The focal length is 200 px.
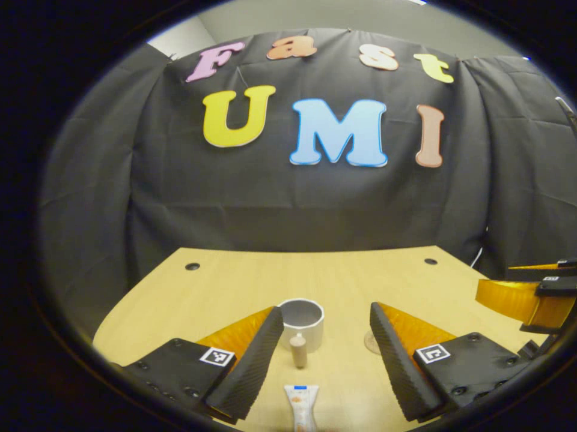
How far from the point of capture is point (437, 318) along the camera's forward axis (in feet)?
0.97

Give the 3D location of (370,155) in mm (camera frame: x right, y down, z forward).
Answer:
(287, -253, 620)

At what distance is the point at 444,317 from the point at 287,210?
64.7cm

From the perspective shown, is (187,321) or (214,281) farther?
(214,281)

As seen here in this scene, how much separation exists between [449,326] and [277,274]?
1.715ft

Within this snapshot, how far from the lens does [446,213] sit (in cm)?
55.9

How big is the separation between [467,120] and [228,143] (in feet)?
3.13

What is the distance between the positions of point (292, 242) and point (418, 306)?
51.7 centimetres

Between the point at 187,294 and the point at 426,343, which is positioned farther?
the point at 187,294

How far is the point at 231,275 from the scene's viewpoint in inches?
22.36

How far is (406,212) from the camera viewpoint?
0.66m

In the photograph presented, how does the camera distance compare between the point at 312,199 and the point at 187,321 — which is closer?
the point at 187,321

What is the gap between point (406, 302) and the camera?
0.39 metres

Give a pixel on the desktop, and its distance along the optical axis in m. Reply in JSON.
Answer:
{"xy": [337, 276], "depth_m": 0.562}

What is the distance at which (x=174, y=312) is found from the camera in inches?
14.08

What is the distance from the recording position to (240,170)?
0.69 metres

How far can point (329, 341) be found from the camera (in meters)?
0.30

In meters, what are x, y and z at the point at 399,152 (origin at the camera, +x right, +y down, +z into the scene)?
(0.407, -0.283, 0.600)
